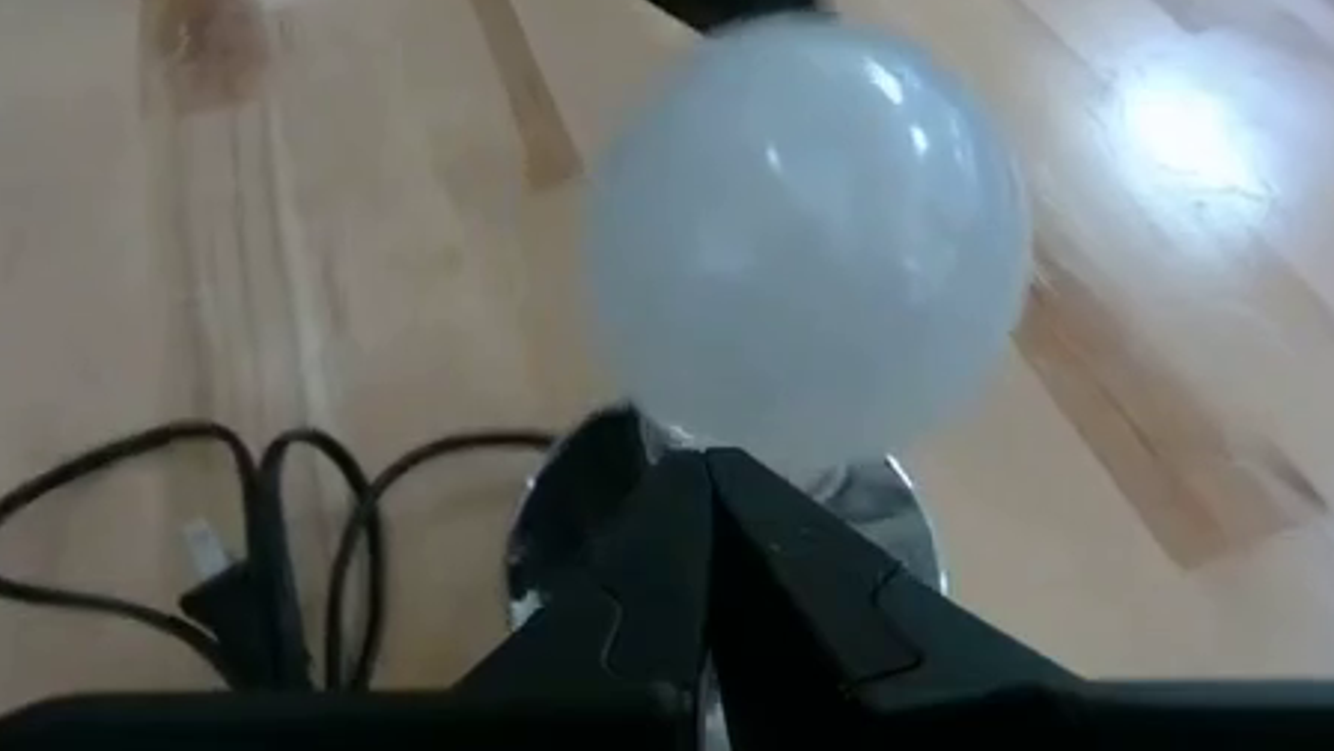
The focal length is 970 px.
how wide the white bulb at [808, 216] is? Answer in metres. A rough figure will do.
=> 0.06 m.
